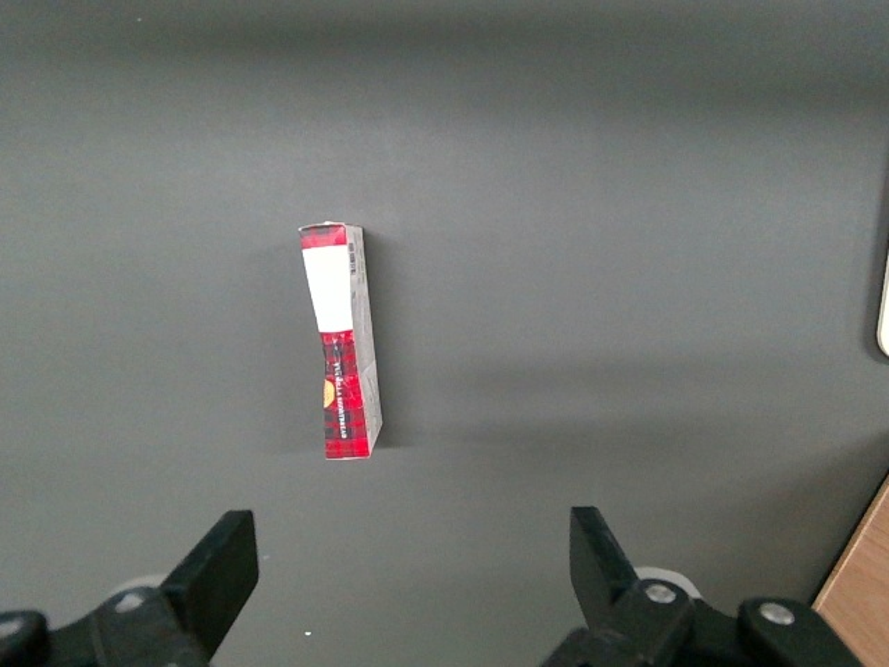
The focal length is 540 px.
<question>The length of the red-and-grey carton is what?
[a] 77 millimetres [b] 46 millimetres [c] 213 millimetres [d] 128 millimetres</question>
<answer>c</answer>
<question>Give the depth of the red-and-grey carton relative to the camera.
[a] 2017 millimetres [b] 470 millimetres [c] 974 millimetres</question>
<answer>b</answer>
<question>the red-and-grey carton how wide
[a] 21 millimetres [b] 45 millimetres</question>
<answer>b</answer>
